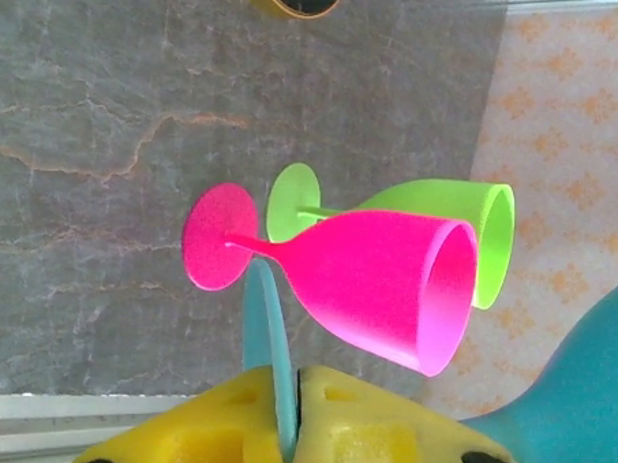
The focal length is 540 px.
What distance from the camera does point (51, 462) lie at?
30.4 centimetres

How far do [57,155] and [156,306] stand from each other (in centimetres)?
11.7

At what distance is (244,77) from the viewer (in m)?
0.37

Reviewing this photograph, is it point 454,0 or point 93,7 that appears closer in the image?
point 93,7

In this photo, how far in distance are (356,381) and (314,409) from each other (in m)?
0.01

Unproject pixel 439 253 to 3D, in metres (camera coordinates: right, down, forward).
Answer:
(0.075, 0.012, 0.312)

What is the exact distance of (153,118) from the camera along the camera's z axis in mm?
308

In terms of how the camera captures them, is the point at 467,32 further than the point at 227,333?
Yes

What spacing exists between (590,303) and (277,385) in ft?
2.69

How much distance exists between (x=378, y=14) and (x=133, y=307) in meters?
0.36

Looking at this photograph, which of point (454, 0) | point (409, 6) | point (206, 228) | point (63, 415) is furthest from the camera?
point (454, 0)

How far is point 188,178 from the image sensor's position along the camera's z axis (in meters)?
0.34

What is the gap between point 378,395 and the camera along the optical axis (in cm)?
8.0

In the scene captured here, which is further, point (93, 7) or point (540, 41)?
point (540, 41)

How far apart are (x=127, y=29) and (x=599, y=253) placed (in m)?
0.74

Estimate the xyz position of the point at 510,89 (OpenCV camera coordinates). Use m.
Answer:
(0.345, -0.243, 0.907)

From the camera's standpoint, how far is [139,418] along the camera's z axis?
1.209ft

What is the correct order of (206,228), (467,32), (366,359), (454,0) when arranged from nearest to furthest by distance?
(206,228), (366,359), (454,0), (467,32)

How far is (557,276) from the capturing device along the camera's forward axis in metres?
0.81

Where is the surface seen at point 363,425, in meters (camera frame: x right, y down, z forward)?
(0.007, 0.025, 0.072)

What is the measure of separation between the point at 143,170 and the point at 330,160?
8.28 inches

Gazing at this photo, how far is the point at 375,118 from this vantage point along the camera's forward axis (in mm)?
541

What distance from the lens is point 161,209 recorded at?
0.33 meters
